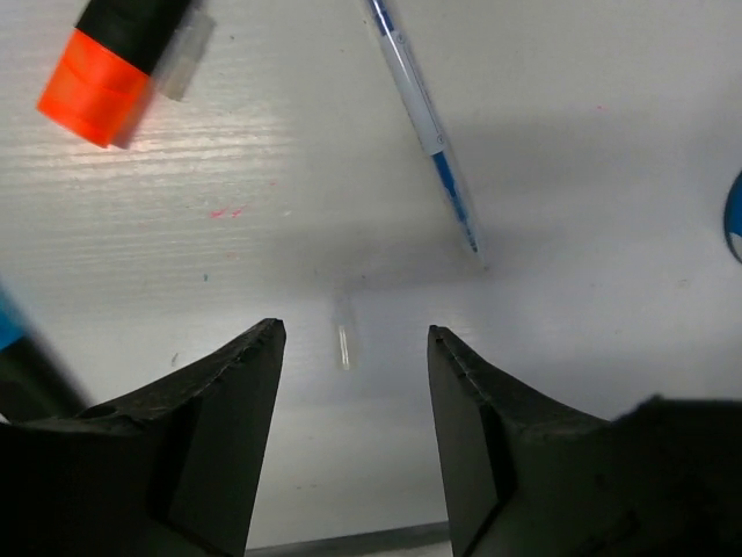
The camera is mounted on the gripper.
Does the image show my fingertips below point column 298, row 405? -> no
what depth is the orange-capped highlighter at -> 159mm
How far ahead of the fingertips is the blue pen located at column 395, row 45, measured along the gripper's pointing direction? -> 101mm
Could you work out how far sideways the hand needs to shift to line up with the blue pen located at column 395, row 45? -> 15mm right
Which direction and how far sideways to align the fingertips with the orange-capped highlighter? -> 91mm left
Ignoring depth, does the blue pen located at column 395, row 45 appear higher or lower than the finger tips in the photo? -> higher
